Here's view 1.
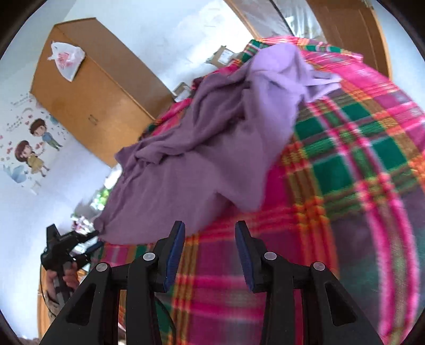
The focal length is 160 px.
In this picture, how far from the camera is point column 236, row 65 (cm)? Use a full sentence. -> The picture puts point column 236, row 65 at a depth of 44.4 cm.
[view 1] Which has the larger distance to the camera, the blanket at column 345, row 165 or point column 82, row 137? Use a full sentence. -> In terms of distance to the camera, between the blanket at column 345, row 165 and point column 82, row 137 the larger belongs to point column 82, row 137.
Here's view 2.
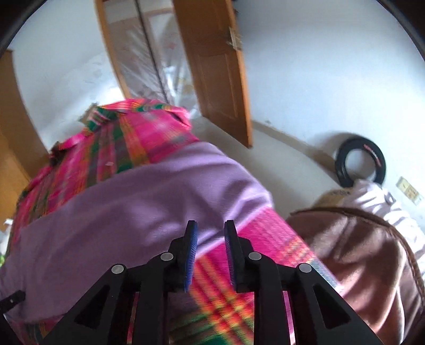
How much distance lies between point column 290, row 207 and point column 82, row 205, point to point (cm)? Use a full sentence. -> The real-world distance between point column 290, row 207 and point column 82, row 205 is approximately 98.1 cm.
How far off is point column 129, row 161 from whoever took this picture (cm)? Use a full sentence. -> The estimated depth of point column 129, row 161 from the camera is 26.2 cm.
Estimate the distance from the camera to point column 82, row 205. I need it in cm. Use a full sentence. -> From the lens, point column 82, row 205 is about 17.4 cm away.
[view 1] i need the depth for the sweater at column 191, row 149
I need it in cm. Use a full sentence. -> In camera coordinates, the sweater at column 191, row 149 has a depth of 26.4 cm.
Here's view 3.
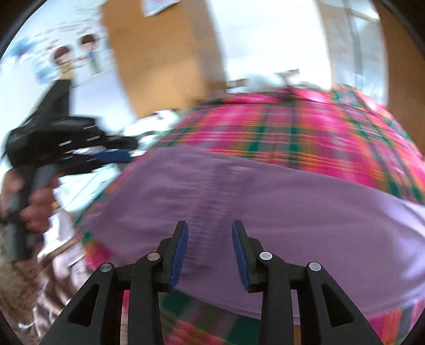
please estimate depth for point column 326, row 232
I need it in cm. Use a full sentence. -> From the viewpoint of this photo, point column 326, row 232 is 12.7 cm away.
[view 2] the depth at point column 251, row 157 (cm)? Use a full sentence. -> The estimated depth of point column 251, row 157 from the camera is 127.6 cm.
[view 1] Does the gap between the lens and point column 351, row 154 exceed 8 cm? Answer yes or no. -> Yes.
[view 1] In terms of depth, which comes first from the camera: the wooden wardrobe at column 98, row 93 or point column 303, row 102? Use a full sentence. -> Weighing the wooden wardrobe at column 98, row 93 against point column 303, row 102 for camera distance, the nearer is point column 303, row 102.
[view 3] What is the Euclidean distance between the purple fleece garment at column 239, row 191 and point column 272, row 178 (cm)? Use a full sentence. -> The distance from the purple fleece garment at column 239, row 191 to point column 272, row 178 is 4.8 cm.
